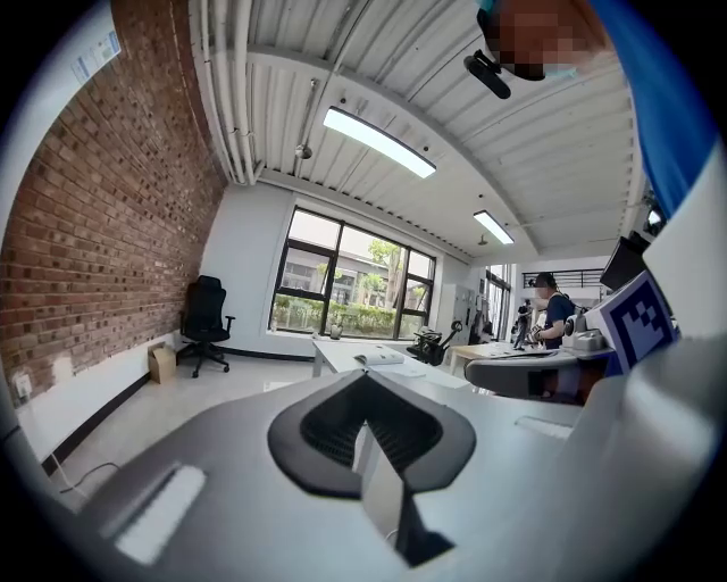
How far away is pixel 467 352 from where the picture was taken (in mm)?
1524

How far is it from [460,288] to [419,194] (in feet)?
7.577

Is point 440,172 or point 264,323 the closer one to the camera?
point 440,172

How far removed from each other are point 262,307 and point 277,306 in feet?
1.071

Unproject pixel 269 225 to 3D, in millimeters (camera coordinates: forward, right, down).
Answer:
(2365, -1379, -945)

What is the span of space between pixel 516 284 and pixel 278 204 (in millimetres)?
6886

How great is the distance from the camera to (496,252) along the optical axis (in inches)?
143.16

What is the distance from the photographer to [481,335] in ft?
13.483

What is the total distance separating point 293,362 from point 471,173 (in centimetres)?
361.4

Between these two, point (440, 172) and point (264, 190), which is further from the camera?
point (264, 190)

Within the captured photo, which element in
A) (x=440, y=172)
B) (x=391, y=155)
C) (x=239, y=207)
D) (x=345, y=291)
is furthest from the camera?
(x=345, y=291)

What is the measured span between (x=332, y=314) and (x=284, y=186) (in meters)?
2.298

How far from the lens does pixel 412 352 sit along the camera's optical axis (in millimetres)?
2648

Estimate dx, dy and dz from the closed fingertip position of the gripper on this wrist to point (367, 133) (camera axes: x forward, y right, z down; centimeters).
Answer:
(107.2, 5.7, -138.2)

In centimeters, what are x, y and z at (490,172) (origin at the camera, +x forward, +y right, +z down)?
(152.8, 156.4, -138.5)

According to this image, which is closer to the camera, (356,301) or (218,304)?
(218,304)

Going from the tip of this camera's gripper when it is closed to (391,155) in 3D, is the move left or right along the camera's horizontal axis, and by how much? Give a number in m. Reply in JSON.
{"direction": "right", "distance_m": 0.292}

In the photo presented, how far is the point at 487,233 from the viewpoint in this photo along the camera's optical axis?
291.3 cm

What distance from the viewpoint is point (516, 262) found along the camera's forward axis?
125.66 inches

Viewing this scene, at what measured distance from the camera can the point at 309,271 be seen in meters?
2.871

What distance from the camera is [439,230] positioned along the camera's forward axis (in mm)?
3314

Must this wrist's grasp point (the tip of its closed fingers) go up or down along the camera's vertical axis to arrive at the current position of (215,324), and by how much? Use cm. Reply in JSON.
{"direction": "down", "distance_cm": 43.2}

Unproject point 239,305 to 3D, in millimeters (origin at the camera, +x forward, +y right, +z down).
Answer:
(2174, -1747, 261)

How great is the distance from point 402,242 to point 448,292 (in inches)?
60.45

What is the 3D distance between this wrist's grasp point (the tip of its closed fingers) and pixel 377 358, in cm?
81.1

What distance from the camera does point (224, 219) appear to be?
2.058 meters

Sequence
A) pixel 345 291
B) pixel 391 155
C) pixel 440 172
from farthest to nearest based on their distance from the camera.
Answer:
pixel 345 291
pixel 440 172
pixel 391 155
